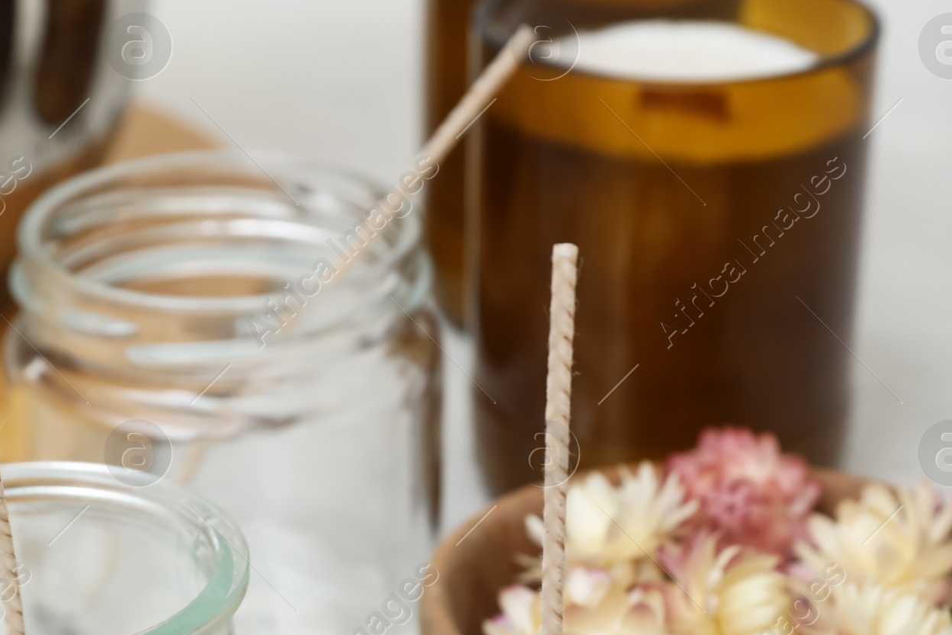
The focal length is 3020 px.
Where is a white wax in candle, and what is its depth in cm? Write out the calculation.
Pixel: (687, 52)
Opposite edges: (578, 49), (815, 56)
Span in pixels = √((815 - 578)² + (56 - 49)²) = 237 px
Physical span ≈ 4.2 cm
Distance = focal length × physical span / span in pixels = 3020 × 4.2 / 237 = 53.5 cm
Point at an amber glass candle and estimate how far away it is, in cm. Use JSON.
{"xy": [673, 206], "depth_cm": 50.6}
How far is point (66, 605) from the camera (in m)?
0.50
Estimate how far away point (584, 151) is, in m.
0.51
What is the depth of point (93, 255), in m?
0.54
